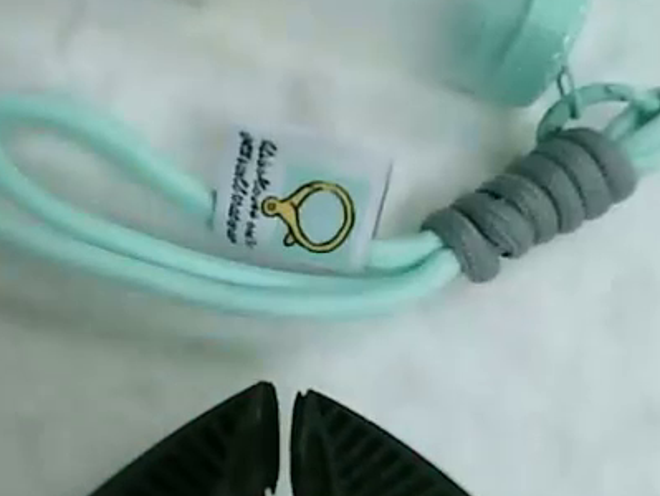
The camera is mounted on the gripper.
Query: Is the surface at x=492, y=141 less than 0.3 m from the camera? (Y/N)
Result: Y
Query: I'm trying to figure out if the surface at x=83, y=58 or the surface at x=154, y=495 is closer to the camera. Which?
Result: surface at x=154, y=495
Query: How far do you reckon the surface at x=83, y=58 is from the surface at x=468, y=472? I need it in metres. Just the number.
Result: 0.112
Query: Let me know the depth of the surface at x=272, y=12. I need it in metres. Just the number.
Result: 0.153
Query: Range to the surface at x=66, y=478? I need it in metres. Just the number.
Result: 0.137
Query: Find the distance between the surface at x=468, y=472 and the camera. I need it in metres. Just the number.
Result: 0.144
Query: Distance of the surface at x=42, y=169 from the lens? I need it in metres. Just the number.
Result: 0.146
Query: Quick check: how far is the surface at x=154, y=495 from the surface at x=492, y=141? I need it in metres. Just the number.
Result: 0.093
